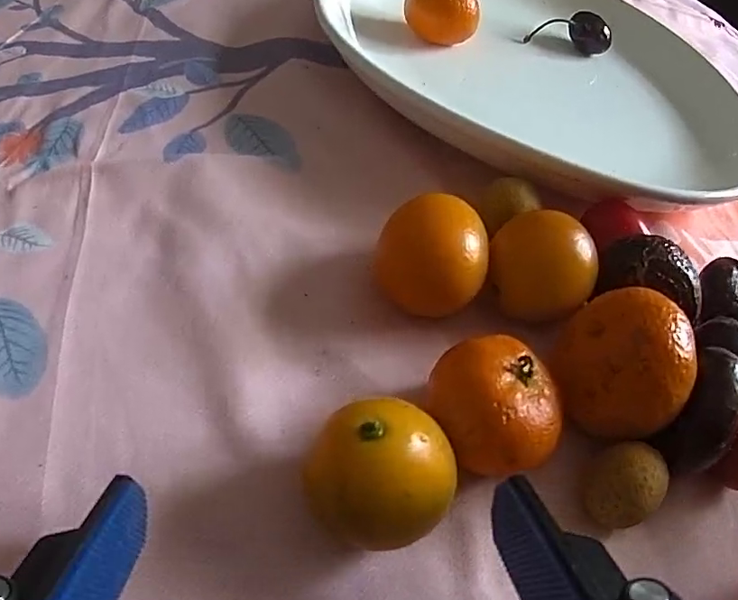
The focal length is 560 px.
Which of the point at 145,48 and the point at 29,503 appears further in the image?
the point at 145,48

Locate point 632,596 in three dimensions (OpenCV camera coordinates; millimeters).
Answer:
(41, 43, 68)

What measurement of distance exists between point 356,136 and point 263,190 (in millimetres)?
51

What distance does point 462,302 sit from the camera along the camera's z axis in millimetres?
163

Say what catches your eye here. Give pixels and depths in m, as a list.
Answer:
- yellow-orange citrus (378, 473): 0.112 m
- white oval plate (660, 160): 0.249 m
- dark cherry (590, 31): 0.294 m
- small mandarin (441, 11): 0.255 m

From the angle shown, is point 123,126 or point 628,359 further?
point 123,126

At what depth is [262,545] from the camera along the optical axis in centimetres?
12.5

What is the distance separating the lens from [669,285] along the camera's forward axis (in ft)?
0.526

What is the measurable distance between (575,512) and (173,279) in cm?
14.1

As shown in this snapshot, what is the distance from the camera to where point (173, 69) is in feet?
0.806

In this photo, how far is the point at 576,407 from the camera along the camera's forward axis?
0.144 meters

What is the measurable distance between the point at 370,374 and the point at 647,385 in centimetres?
7.8

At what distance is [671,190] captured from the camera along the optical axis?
184 mm

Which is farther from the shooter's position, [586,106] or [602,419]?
[586,106]

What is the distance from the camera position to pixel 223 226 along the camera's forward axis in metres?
0.185

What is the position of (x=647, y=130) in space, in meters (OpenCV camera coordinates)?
(0.152, -0.093, 0.264)

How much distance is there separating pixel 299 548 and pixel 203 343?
0.066m

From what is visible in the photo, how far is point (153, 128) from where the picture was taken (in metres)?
0.215
